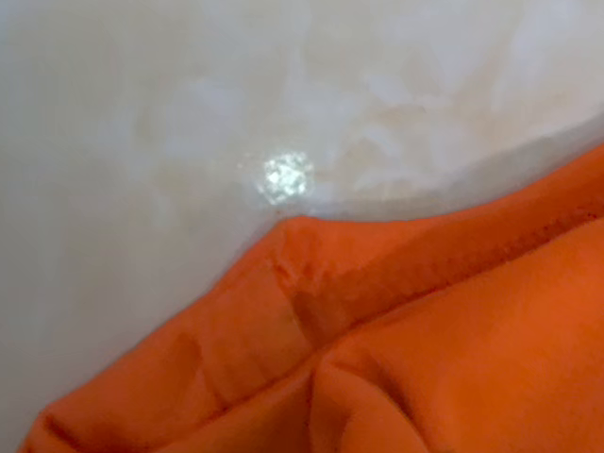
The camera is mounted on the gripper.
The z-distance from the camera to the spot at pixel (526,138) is 4.6 inches.
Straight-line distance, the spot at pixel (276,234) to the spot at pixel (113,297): 1.0 inches.
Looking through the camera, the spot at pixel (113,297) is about 4.1 inches away.
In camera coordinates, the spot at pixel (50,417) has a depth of 3.9 inches.
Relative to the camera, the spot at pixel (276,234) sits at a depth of 4.2 inches.
